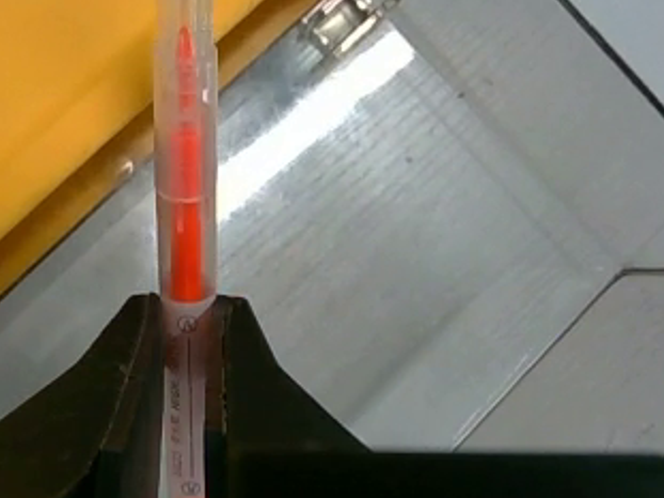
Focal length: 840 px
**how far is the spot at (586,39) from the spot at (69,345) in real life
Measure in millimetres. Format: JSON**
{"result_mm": 220}

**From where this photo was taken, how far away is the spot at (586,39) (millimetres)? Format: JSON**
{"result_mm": 325}

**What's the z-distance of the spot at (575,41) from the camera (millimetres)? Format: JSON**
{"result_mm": 324}

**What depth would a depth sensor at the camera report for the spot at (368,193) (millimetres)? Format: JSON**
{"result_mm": 300}

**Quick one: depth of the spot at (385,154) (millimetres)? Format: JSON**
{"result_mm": 303}

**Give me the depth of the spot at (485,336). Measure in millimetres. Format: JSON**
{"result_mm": 308}

